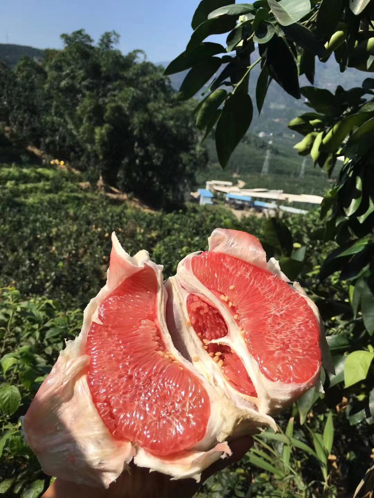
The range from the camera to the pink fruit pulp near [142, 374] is 0.32m.
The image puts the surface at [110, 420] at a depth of 0.30m.
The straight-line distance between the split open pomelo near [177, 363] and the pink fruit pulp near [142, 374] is 0.02m.
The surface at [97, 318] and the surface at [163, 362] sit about 0.05m from each other.
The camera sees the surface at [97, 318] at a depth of 0.33m.
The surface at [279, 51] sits 0.32m from the camera.
